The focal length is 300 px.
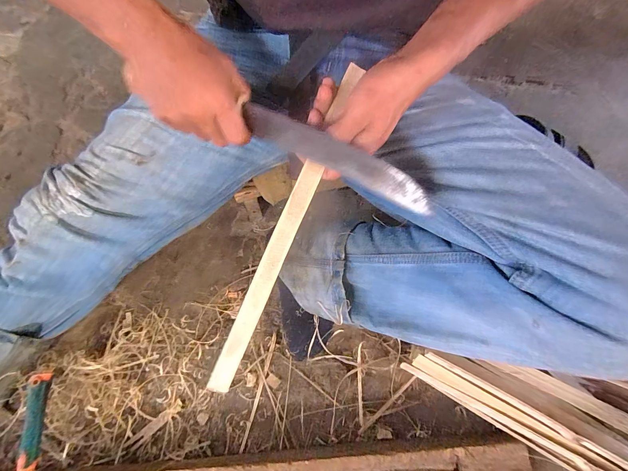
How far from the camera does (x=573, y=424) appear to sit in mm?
401

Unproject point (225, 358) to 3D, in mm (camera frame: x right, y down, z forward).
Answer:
(-91, 126, 310)

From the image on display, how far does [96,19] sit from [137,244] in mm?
275

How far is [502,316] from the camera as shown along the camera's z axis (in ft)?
0.897

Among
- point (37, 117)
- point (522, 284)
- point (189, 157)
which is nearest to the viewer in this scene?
point (522, 284)

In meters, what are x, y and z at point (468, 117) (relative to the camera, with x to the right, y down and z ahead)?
(0.156, -0.119, 0.305)

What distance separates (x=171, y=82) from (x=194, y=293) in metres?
0.376

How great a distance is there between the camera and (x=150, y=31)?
246mm

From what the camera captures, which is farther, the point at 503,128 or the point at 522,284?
the point at 503,128

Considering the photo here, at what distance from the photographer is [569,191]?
24.9 centimetres

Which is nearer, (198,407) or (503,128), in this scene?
(503,128)

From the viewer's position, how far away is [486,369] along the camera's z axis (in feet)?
1.389

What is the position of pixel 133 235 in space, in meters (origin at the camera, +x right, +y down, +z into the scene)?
(-0.251, 0.000, 0.421)

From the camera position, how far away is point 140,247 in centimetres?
43.5

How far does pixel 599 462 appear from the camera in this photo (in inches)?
15.23

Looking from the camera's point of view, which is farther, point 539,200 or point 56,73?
point 56,73

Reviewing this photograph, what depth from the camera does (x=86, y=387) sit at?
18.84 inches

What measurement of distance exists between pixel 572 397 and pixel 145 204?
0.641 m

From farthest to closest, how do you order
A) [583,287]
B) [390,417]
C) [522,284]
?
[390,417] > [522,284] > [583,287]

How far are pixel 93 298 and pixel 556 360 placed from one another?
0.583 m

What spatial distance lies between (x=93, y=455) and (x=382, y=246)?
0.533 meters

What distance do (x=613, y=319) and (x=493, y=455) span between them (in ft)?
1.036

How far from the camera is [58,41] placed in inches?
28.26
